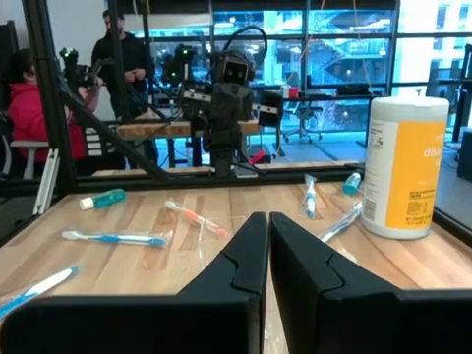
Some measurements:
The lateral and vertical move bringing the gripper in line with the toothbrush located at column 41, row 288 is 25.8 centimeters to the left and 21.3 centimeters down.
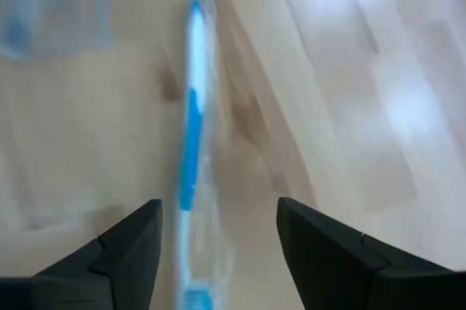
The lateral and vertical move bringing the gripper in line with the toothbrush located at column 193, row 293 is 1.2 centimeters to the left and 5.6 centimeters down.
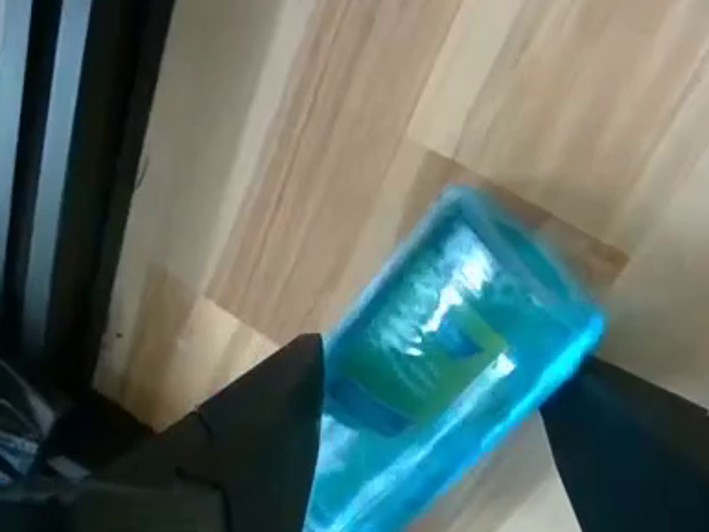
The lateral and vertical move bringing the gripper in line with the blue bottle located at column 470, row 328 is 0.3 centimeters to the right and 1.5 centimeters up.
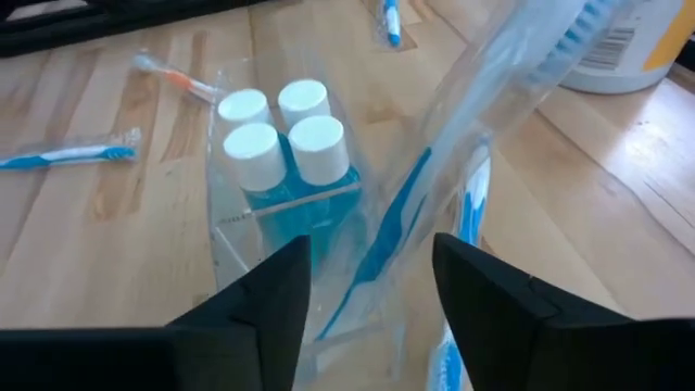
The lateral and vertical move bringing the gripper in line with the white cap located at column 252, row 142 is 4.8 centimeters to the left and 2.4 centimeters up.
